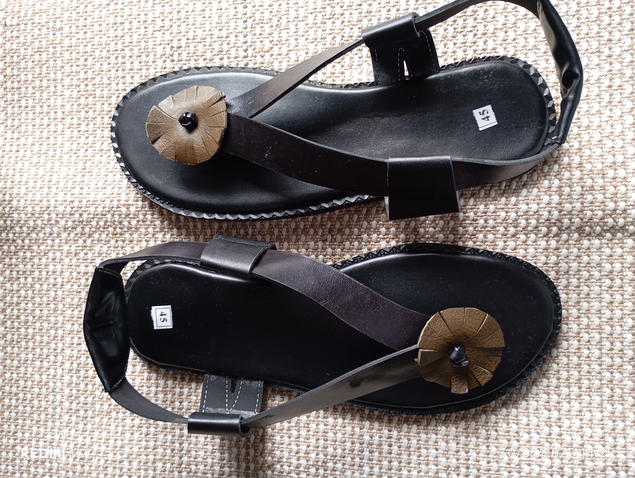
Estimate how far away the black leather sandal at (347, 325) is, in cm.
33.1
